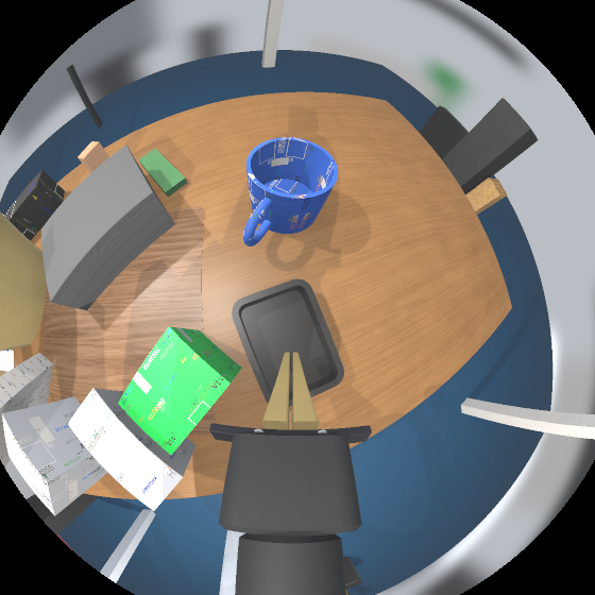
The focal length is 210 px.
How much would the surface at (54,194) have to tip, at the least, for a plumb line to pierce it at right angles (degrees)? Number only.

90

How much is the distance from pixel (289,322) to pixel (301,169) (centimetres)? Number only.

18.6

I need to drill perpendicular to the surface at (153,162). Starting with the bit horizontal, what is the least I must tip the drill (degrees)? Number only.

90

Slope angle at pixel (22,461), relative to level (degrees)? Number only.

1

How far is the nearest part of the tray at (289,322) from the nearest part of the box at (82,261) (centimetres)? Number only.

13.5

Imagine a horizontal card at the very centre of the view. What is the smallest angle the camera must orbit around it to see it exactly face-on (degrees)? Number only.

14

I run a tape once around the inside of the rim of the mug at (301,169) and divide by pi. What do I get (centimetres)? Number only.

8.3

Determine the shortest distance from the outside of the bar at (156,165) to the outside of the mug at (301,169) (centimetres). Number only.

10.2

